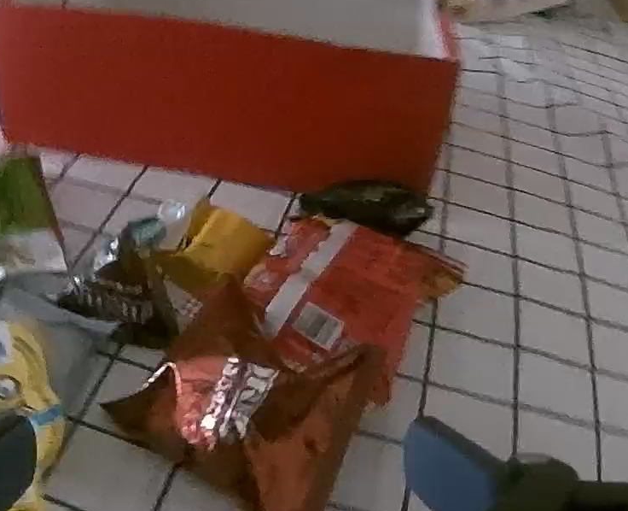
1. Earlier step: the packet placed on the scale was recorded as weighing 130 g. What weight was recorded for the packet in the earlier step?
130 g
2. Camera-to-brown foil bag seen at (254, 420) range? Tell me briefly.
21.2 centimeters from the camera.
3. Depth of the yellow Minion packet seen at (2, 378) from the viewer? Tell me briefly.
Looks like 22.8 centimeters.
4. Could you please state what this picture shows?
The picture shows an assortment of packets on a white, grid-patterned surface in front of a red box.
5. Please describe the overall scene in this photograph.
Several snack packets and wrappers in red, brown, yellow and dark colours lie in a loose pile on a white surface marked with a dark grid. A red box with a pale interior stands behind them. Parts of a gripper are visible at the lower edges of the view.
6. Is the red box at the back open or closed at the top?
The red box is open at the top.
